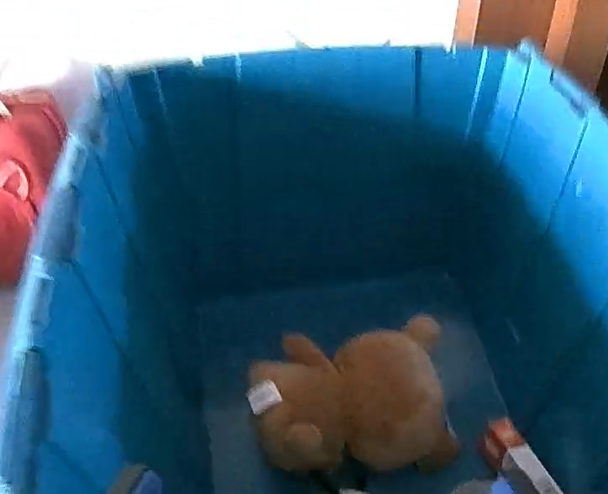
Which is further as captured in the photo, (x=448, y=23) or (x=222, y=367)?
(x=448, y=23)

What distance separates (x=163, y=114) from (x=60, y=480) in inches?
13.35

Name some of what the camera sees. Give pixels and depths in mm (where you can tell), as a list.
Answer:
- red-white box (529, 471)
- deep blue crate (122, 291): 336 mm
- brown teddy bear (365, 396): 419 mm

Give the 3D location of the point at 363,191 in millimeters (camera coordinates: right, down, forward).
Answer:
(62, -59, 541)

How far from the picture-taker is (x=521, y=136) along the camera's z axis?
0.459 meters

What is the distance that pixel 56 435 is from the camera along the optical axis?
0.203 m

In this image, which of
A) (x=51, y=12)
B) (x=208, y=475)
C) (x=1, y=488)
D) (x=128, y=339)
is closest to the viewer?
(x=1, y=488)

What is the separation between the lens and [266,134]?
0.484 meters

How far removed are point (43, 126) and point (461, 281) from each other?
0.537 meters

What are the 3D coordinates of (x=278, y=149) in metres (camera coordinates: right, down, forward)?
(-0.025, -0.095, 0.495)

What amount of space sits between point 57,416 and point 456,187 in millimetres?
474

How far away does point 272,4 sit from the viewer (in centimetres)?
65.0

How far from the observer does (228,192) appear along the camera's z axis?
0.513 metres

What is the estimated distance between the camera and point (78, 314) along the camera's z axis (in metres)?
0.261

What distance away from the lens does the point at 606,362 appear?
0.347m

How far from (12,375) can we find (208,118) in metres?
0.319

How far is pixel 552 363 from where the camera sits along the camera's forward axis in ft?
1.376

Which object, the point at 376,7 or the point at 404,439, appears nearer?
the point at 404,439
